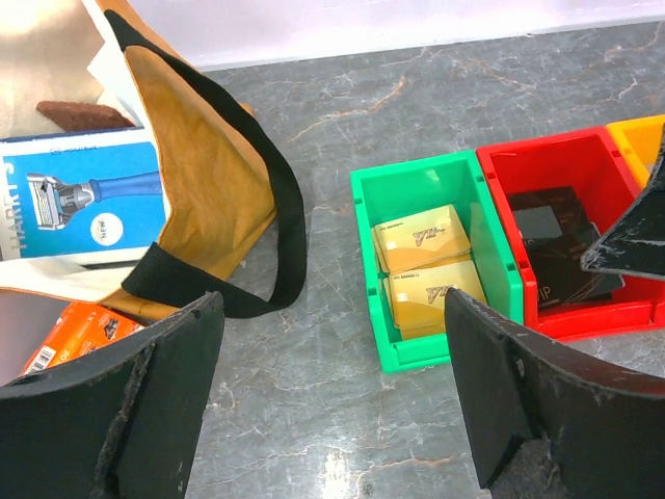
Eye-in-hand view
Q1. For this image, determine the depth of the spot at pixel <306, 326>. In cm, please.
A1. 41 cm

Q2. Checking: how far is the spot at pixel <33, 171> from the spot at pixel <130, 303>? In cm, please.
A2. 15 cm

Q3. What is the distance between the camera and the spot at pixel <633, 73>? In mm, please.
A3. 496 mm

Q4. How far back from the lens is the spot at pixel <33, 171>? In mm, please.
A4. 349 mm

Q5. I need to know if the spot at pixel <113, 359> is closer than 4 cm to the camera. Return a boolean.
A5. False

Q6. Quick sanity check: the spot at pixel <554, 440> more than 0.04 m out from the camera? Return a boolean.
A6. True

